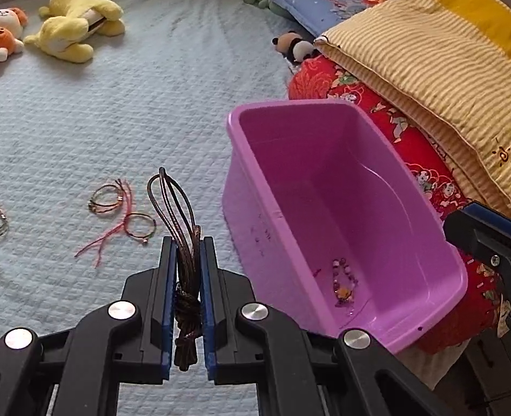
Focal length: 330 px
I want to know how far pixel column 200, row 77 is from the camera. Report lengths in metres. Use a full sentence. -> The estimated depth of pixel column 200, row 77 from the camera is 0.731 m.
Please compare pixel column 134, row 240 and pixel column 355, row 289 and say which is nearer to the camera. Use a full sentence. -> In the depth comparison of pixel column 134, row 240 and pixel column 355, row 289, the closer one is pixel column 134, row 240.
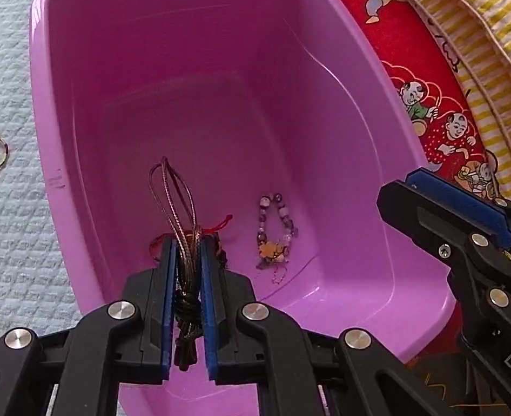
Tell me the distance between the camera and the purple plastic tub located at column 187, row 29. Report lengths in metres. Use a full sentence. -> From the viewpoint of this photo, the purple plastic tub located at column 187, row 29 is 0.294 m away.
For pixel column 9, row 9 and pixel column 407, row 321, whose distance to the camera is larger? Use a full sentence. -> Of pixel column 9, row 9 and pixel column 407, row 321, the more remote from the camera is pixel column 9, row 9.
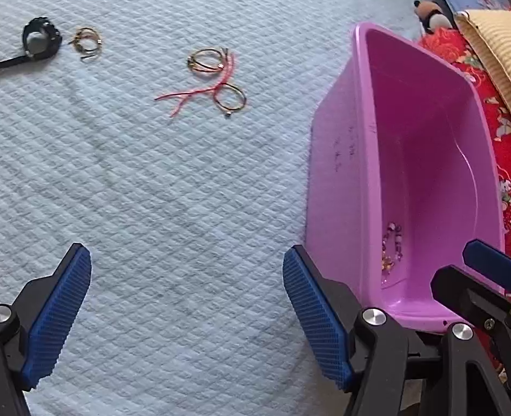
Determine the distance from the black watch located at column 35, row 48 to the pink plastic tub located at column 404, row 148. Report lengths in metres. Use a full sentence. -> Between the black watch located at column 35, row 48 and the pink plastic tub located at column 404, row 148, the distance is 0.661 m.
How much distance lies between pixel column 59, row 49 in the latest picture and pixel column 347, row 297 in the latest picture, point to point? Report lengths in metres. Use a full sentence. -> The actual distance between pixel column 59, row 49 in the latest picture and pixel column 347, row 297 in the latest picture is close to 0.525 m.
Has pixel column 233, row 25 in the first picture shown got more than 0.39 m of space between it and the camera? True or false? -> True
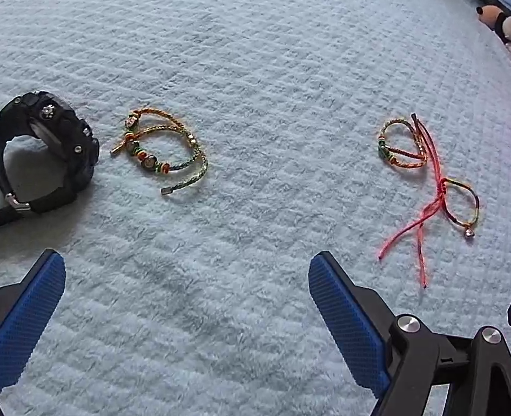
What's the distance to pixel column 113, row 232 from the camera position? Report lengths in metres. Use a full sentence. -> Pixel column 113, row 232 is at a depth of 0.168 m.
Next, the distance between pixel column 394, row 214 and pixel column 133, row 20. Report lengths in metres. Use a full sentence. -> Pixel column 133, row 20 lies at a distance from pixel column 394, row 214 of about 0.283 m.
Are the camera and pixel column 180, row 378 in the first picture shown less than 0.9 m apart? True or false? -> True
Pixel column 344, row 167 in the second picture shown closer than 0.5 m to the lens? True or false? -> True
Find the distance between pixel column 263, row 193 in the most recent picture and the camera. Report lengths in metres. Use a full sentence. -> Seen from the camera, pixel column 263, row 193 in the most recent picture lies at a depth of 0.205 m.
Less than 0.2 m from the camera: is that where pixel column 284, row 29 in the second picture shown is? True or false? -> False
